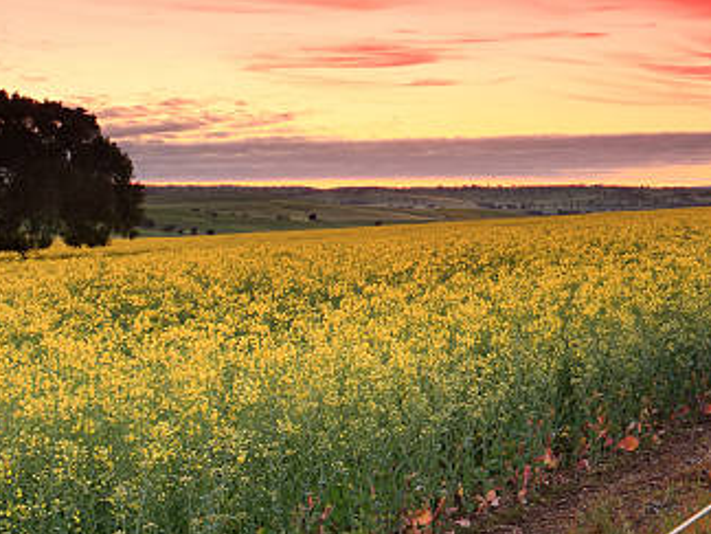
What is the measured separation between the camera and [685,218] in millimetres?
49963

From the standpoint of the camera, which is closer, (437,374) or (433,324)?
(437,374)

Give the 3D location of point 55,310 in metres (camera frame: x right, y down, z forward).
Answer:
(-6.11, 0.90, 17.32)

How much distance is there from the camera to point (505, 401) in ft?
29.2

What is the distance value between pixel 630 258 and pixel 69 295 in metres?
14.3

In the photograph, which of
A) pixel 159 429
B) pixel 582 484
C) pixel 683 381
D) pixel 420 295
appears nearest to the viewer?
pixel 159 429

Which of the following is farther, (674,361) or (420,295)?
(420,295)

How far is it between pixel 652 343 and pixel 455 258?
1505cm

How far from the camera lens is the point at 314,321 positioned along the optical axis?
552 inches

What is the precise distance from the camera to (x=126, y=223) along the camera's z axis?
158 ft

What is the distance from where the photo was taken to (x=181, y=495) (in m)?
6.24

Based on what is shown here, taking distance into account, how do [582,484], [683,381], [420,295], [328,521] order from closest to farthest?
[328,521] → [582,484] → [683,381] → [420,295]

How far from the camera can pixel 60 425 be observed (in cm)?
698

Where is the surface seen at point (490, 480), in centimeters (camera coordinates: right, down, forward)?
(134, 211, 818)

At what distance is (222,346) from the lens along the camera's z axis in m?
12.0

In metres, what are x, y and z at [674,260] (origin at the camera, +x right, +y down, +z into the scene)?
(7.19, -0.14, 18.33)

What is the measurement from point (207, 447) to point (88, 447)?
1.04 metres

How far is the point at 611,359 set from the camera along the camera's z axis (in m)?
9.96

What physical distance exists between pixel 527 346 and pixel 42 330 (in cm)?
843

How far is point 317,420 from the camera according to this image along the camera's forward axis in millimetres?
7383

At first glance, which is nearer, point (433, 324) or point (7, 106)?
point (433, 324)

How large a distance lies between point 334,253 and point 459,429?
2029cm

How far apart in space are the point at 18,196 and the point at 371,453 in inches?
1676
